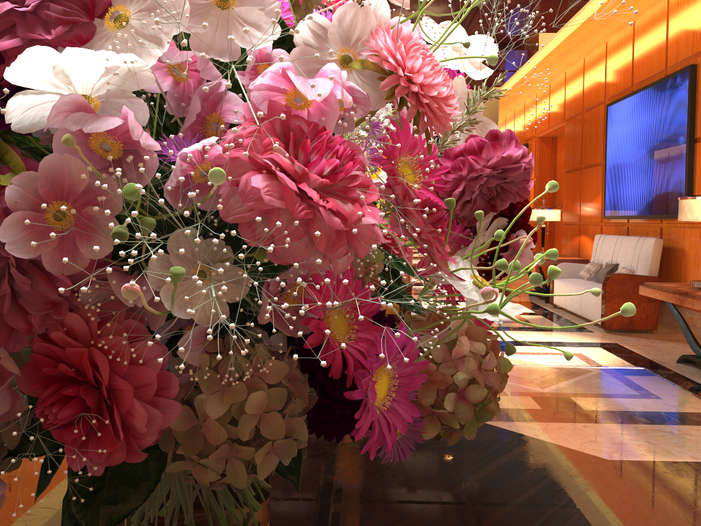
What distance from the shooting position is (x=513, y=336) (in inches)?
224

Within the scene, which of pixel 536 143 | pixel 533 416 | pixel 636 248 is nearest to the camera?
pixel 533 416

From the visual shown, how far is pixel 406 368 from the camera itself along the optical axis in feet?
1.42

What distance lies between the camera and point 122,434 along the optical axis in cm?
36

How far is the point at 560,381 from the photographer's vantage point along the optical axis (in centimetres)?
123

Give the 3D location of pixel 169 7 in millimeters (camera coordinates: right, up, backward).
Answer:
(-109, 139, -364)

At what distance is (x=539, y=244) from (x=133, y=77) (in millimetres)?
11333

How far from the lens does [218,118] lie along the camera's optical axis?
42cm

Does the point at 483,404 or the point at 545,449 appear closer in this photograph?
the point at 483,404

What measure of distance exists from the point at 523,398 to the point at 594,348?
4484mm

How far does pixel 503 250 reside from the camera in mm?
581

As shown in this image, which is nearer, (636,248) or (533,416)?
(533,416)

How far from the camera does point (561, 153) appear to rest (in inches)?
425

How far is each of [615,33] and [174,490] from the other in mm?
8417

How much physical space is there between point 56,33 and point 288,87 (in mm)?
137

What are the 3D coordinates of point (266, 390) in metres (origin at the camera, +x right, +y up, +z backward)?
(-0.06, -0.10, -0.40)

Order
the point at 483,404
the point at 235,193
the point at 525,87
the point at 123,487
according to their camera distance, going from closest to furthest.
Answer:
1. the point at 235,193
2. the point at 123,487
3. the point at 483,404
4. the point at 525,87

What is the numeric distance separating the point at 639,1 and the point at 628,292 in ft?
11.5

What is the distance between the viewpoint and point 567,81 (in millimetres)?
9359

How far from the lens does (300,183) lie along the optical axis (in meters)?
0.34

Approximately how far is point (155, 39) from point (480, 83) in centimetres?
986

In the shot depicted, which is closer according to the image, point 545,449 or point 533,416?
point 545,449

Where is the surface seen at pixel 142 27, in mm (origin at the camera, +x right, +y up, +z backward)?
(-122, 124, -356)
